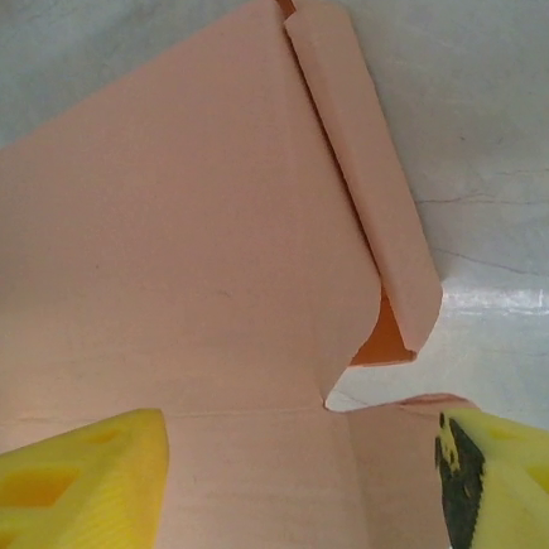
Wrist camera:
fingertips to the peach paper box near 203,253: 5cm
